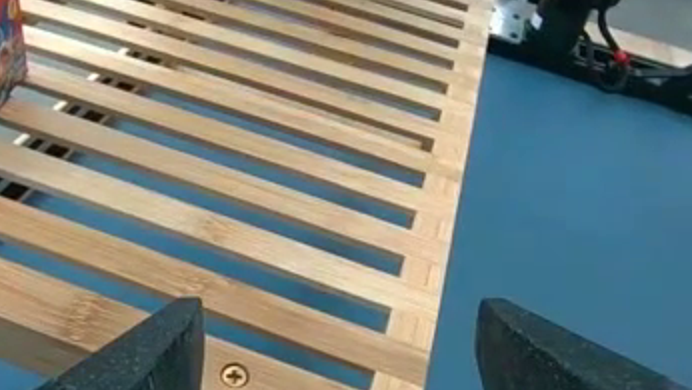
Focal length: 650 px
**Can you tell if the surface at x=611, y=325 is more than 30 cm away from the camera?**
Yep

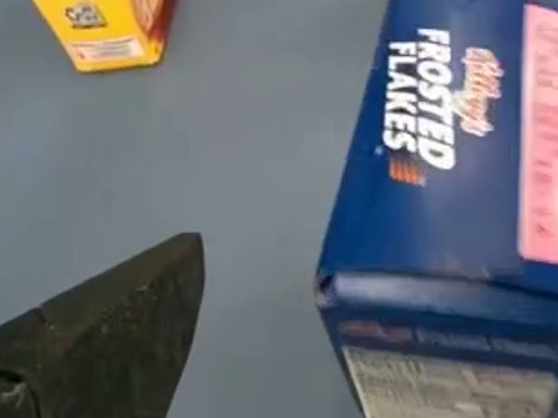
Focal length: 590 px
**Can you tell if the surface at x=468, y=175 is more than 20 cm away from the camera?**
Nope

